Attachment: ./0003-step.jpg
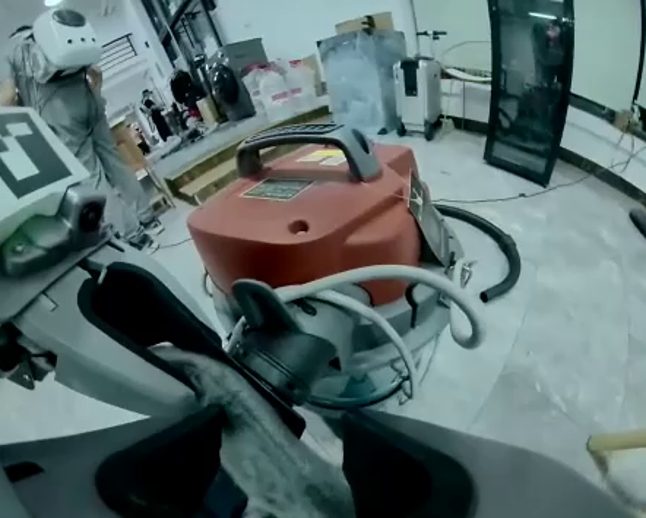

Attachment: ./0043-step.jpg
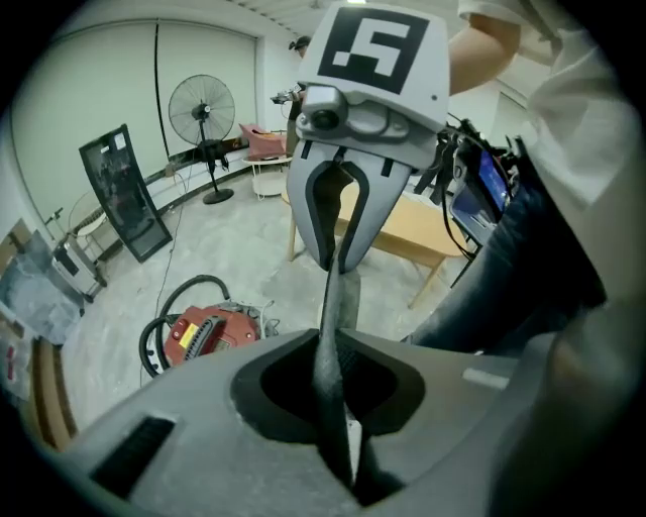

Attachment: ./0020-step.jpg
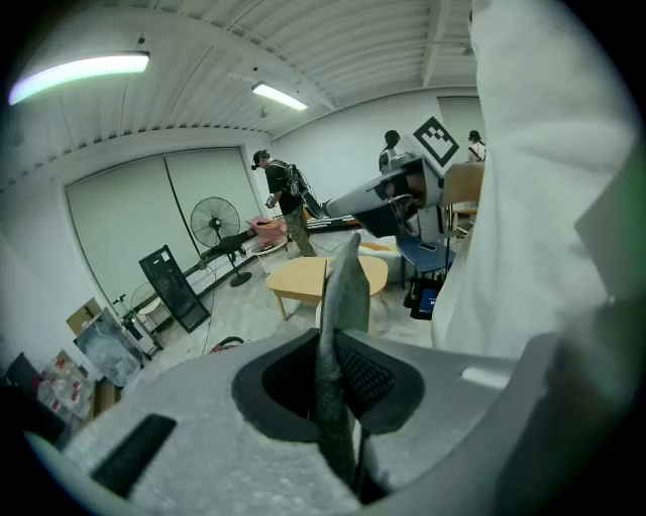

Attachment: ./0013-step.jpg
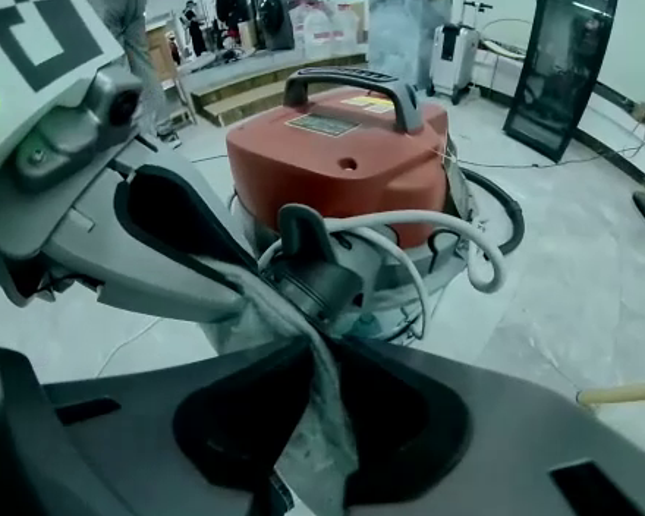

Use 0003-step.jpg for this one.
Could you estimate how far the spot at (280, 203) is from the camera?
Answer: 16.4 cm.
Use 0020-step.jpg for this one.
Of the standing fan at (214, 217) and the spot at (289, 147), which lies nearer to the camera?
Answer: The standing fan at (214, 217).
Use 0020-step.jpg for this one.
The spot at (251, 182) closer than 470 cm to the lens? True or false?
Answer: True.
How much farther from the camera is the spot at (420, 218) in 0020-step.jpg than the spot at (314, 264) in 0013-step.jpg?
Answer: 3.7 cm.
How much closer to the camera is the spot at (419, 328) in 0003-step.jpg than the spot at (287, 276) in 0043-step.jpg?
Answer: 77.3 cm.
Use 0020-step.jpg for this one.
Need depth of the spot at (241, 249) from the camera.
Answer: 300.7 cm.
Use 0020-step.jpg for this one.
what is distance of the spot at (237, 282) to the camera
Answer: 240.8 cm.
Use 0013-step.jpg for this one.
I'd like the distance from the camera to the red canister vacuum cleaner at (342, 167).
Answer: 13.2 cm.
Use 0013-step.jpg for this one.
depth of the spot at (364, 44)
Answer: 178.5 cm.
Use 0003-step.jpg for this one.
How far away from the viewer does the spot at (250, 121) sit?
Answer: 215.6 cm.
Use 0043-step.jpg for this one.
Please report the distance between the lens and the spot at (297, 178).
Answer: 12.2 cm.
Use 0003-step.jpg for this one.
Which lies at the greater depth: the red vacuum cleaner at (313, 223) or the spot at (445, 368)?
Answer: The spot at (445, 368).
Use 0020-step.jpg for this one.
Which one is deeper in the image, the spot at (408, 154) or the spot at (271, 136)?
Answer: The spot at (271, 136).
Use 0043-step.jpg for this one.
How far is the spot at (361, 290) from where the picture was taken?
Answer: 92.3 cm.
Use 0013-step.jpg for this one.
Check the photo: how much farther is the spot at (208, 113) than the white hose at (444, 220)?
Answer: 117.4 cm.
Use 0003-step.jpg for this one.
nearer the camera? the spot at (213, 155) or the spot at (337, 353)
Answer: The spot at (337, 353).
